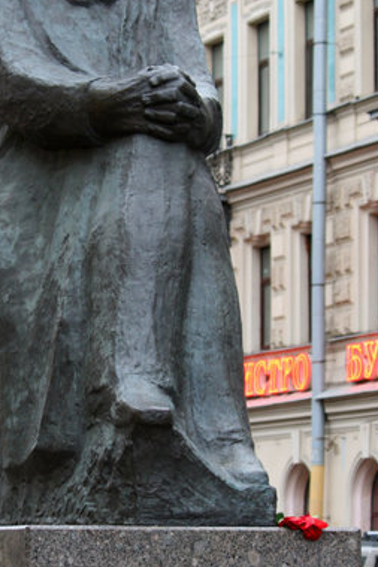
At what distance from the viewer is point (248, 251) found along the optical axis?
33.6 m

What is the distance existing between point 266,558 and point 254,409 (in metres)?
26.1

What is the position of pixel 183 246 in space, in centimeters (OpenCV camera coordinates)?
(-2, -11, 617)

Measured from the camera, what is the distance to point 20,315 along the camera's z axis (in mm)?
6317

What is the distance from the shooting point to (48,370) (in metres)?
6.14

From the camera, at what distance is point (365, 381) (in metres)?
29.2

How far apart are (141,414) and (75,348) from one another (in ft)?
1.40

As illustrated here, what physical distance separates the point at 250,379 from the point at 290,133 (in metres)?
3.84

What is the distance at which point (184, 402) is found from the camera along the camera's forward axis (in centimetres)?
613

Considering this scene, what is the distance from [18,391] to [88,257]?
1.54 feet

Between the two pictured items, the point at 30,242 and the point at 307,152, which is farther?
the point at 307,152

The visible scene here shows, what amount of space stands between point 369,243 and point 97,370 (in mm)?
23645

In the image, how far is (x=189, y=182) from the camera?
627 centimetres

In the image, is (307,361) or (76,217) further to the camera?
(307,361)

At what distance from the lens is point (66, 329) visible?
6137mm

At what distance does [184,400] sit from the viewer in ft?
20.1

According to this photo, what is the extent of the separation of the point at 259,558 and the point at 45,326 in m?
0.99

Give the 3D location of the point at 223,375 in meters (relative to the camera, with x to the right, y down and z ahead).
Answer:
(0.10, 0.27, 6.25)

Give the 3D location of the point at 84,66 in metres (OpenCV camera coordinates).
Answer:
(-0.32, -0.67, 6.51)

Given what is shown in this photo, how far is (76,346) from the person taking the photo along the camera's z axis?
6125mm
